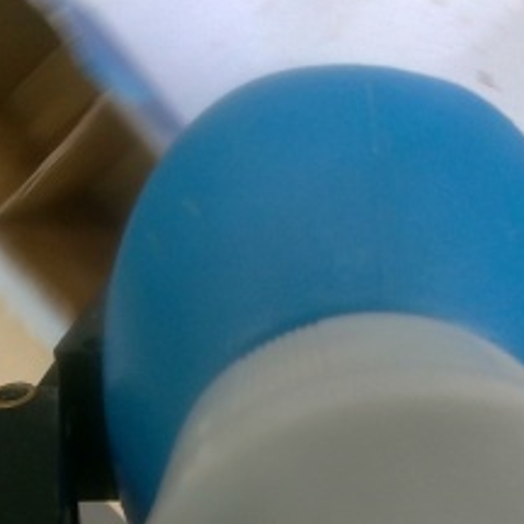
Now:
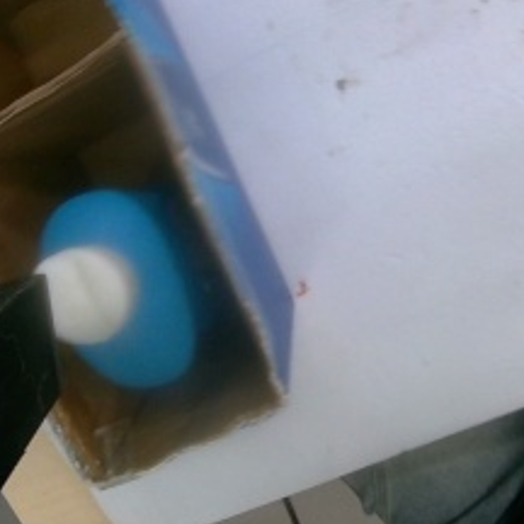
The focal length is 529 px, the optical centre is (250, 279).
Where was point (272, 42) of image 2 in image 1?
[226, 57]
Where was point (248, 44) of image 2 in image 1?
[206, 64]
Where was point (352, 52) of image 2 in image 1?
[293, 47]
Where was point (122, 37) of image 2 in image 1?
[111, 93]
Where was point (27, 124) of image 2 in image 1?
[55, 175]
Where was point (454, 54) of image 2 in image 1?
[377, 26]
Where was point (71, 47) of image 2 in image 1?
[65, 105]
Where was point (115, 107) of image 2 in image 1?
[114, 145]
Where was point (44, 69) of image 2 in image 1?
[48, 128]
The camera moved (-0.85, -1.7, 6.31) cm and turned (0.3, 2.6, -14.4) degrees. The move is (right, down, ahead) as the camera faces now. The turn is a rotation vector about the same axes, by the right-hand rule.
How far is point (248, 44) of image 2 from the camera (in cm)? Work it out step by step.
Same point in image 1: (206, 64)
Lens distortion: small
Without the rotation = (206, 64) rotated by (-0.3, -2.6, 14.4) degrees = (237, 59)
Shift in y = 59 - 44 = 15 px
Pixels from centre = 59 - 279 = -220 px
Depth = (focal length * move down - pixels from centre * move ahead) / shift = (529 * (-1.7) - (-220) * 6.31) / 15 = (-899.3 - (-1388.2)) / 15 = 488.9 / 15 = 32.6 cm
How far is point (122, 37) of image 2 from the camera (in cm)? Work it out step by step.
Same point in image 1: (111, 93)
Lens distortion: small
Without the rotation = (111, 93) rotated by (-0.3, -2.6, 14.4) degrees = (137, 62)
Shift in y = 62 - 37 = 25 px
Pixels from centre = 62 - 279 = -217 px
Depth = (focal length * move down - pixels from centre * move ahead) / shift = (529 * (-1.7) - (-217) * 6.31) / 25 = (-899.3 - (-1369.27)) / 25 = 469.97 / 25 = 18.8 cm
